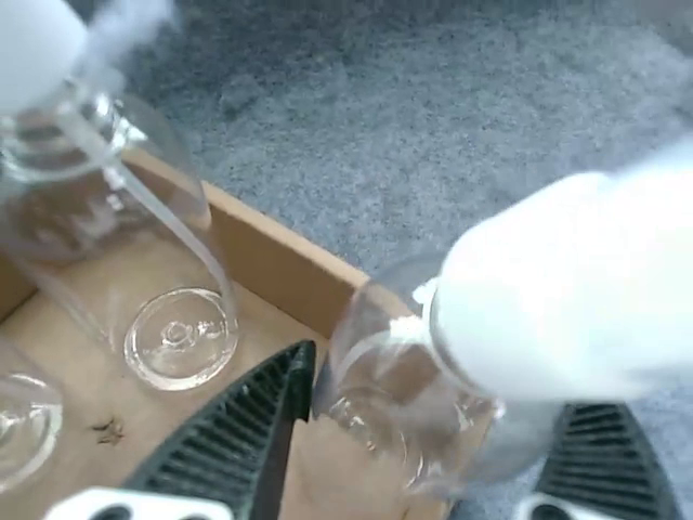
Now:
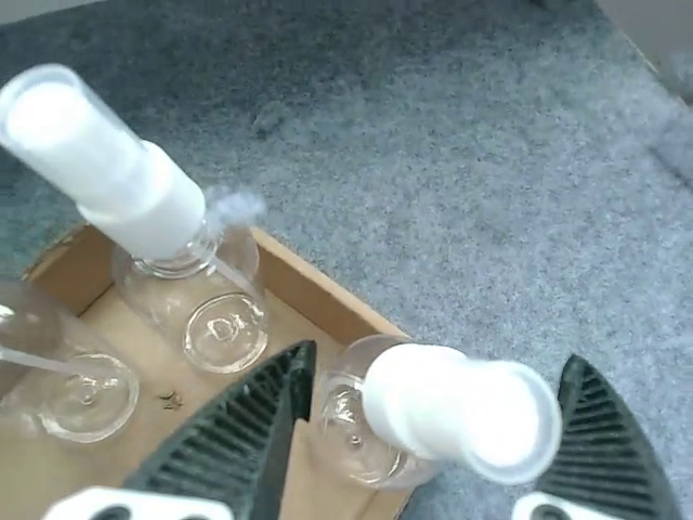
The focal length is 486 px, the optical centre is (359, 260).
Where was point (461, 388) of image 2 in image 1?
moved
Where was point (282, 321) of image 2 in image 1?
[256, 319]
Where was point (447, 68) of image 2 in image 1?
[437, 40]
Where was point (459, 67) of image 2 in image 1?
[450, 39]
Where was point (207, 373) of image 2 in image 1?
[158, 391]
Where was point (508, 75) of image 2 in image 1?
[505, 44]
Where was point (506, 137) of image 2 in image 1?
[512, 104]
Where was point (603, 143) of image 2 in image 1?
[622, 105]
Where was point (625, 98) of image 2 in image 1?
[637, 60]
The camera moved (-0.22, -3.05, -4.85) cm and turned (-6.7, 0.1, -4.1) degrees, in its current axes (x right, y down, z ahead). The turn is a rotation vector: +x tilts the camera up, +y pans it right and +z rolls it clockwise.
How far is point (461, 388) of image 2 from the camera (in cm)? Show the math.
Same point in image 1: it moved, so can't triangulate
Depth by eye ≈ 7.6 cm
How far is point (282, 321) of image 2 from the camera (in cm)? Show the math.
Same point in image 1: (256, 319)
Lens distortion: small
With the camera's turn undone = (256, 319) rotated by (6.7, -0.1, 4.1) degrees = (254, 254)
Shift in y = 254 − 321 = -67 px
Pixels from centre = 254 − 260 = -6 px
Depth = (focal length × move down − pixels from centre × move ahead) ÷ shift = (486 × (-3.05) − (-6) × (-4.85)) ÷ (-67) = (-1482.3 − 29.1) ÷ (-67) = -1511.4 ÷ (-67) = 22.6 cm
